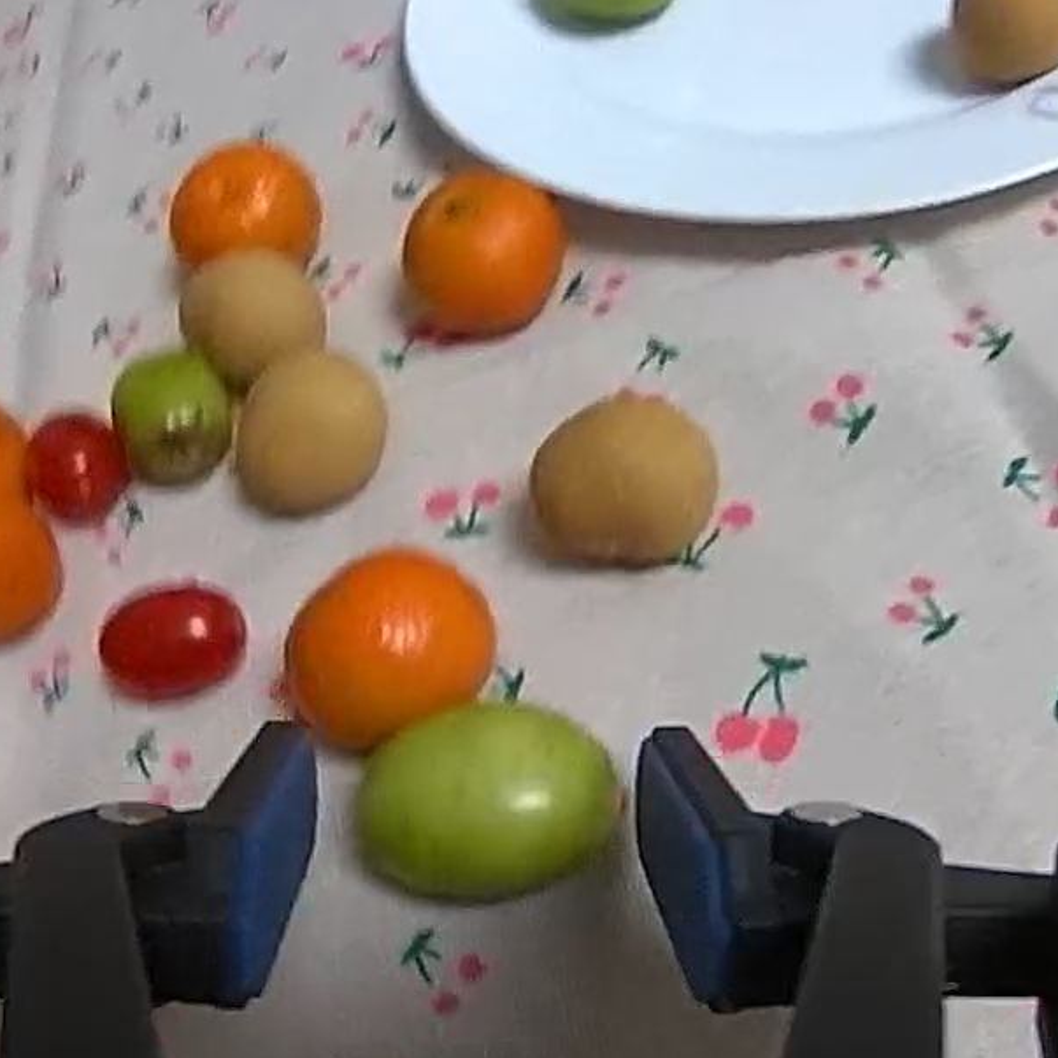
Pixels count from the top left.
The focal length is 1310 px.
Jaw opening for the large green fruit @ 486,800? 4 cm
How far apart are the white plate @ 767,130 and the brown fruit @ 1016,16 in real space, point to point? 6 cm
